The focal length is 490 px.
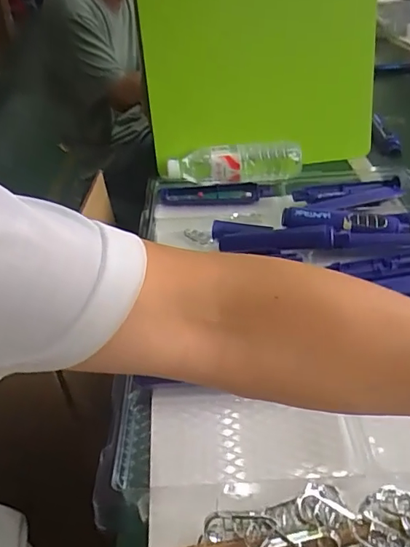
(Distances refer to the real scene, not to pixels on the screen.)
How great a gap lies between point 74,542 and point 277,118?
27.40 inches

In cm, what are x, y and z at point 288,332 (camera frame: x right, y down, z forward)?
(4.8, 3.4, 28.3)

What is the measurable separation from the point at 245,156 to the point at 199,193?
11.2 centimetres

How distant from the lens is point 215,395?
47.4cm

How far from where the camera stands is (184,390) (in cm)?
47.7

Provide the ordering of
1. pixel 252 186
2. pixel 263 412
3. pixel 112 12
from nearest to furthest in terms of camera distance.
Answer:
1. pixel 263 412
2. pixel 252 186
3. pixel 112 12

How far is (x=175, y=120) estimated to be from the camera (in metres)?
0.927

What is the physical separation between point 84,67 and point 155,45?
69.1 cm

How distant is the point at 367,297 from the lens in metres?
0.283

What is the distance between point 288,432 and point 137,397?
14.0 cm

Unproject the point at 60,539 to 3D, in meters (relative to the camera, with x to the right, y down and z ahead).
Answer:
(-0.175, 0.323, 0.618)

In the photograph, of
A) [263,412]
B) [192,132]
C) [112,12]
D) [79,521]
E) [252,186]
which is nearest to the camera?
[263,412]

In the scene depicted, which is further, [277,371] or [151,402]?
[151,402]

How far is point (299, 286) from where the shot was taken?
0.282 meters

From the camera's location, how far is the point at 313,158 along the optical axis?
91.8 cm

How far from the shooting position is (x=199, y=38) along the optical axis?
24.95 inches

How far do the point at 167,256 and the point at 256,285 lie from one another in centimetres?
5.4

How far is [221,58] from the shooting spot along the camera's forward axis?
2.156ft

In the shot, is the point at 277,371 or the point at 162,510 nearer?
the point at 277,371

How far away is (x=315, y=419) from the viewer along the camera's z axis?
0.441 m

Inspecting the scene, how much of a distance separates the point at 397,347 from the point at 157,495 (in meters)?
0.218

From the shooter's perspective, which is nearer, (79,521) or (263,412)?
(263,412)

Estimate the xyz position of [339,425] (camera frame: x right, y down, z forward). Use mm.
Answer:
(118, 133, 432)
